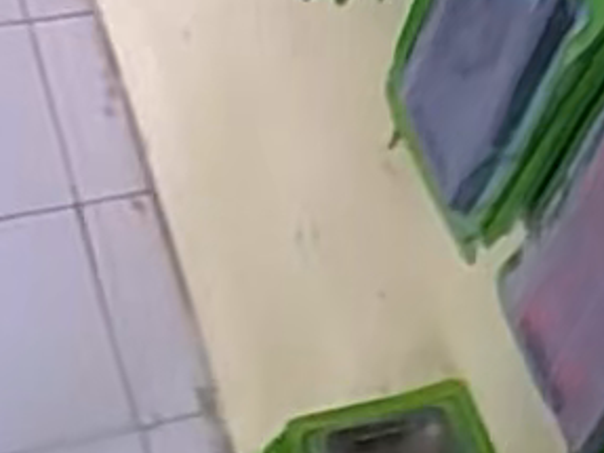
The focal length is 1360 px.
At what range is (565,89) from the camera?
53.7 centimetres

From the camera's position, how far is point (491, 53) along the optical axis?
1.874 ft

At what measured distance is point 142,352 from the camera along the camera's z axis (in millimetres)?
1522

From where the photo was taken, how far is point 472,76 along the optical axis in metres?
0.592

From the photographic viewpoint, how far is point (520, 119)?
57.0cm

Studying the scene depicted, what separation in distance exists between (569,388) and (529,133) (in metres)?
0.107

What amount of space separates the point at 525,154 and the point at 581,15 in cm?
8.8

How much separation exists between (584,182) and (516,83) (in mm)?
55

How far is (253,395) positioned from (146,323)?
15.2 cm

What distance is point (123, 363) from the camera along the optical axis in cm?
151.2

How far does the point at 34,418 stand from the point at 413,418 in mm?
771

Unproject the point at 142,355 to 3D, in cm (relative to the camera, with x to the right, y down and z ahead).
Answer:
(-17.9, 14.3, 152.0)

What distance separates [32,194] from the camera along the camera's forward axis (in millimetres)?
1570

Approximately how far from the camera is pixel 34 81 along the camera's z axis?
166.3cm

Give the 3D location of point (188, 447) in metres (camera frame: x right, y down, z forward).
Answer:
(-0.123, 0.238, 1.476)

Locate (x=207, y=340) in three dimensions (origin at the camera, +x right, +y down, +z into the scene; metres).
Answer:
(-0.106, 0.127, 1.528)

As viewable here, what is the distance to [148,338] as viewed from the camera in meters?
1.528
